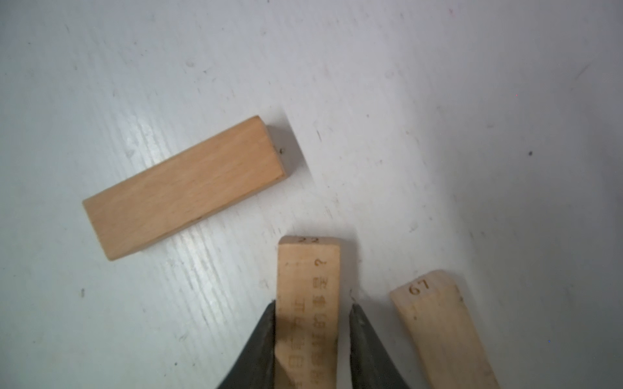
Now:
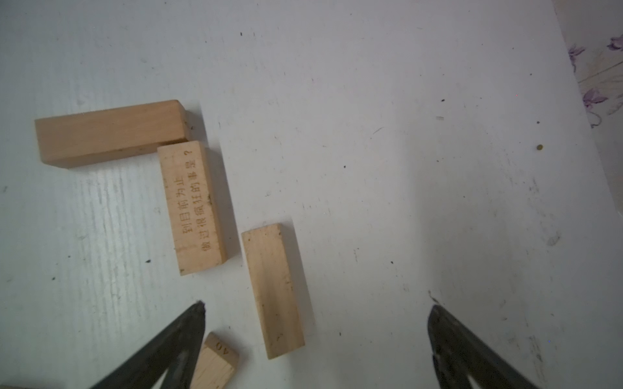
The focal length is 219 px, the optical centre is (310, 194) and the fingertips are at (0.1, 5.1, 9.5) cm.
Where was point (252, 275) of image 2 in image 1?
[428, 370]
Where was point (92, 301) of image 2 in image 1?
out of view
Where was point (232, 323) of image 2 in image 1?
out of view
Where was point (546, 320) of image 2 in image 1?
out of view
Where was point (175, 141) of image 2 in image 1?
[271, 184]
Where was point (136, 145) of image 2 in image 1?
[219, 205]
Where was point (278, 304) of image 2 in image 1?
out of view
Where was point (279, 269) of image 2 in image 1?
[471, 356]
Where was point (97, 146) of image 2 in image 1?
[165, 219]
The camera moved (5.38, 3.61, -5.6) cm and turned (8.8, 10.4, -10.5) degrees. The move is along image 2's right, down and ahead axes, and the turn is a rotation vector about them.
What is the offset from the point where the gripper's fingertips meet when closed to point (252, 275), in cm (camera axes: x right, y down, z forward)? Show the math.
In image 1: (428, 370)
Lens distortion: small
Corrected for the turn = (428, 370) rotated by (-8.8, -10.4, 10.5) degrees = (356, 435)
Shift in y = 435 - 275 = 160 px
Pixels from centre = 435 - 194 = 241 px
Depth = (focal length · move down - pixels from centre · move ahead) / shift = (219 · 3.61 - 241 · (-5.6)) / 160 = (790.59 - (-1349.6)) / 160 = 2140.19 / 160 = 13.4 cm
Right of the camera ≈ -3.5 cm
Down from the camera ≈ 4.6 cm
Offset = (right, down, depth) - fingertips = (-3.5, 4.6, 13.4) - (0.1, 5.1, 9.5) = (-3.6, -0.5, 3.9) cm
Is that point where the fingertips would close? no
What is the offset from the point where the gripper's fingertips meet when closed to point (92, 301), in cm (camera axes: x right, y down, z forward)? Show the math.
In image 1: out of view, so can't triangulate
Depth ≈ 12.9 cm
Right of the camera ≈ -12.9 cm
Down from the camera ≈ 5.9 cm
Offset = (right, down, depth) - fingertips = (-12.9, 5.9, 12.9) - (0.1, 5.1, 9.5) = (-13.0, 0.8, 3.4) cm
Is that point where the fingertips would close? no
